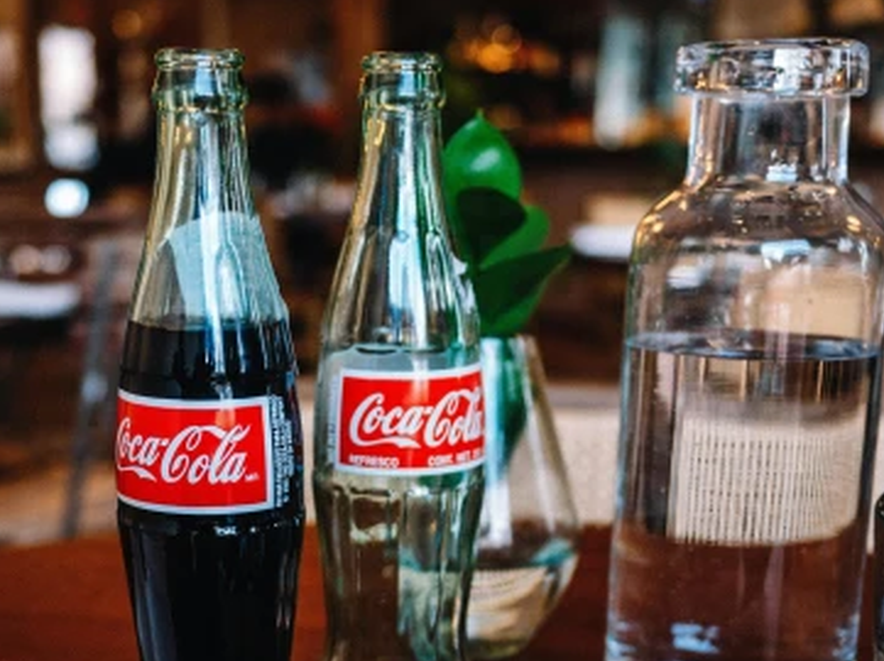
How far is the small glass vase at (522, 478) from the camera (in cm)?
96.5
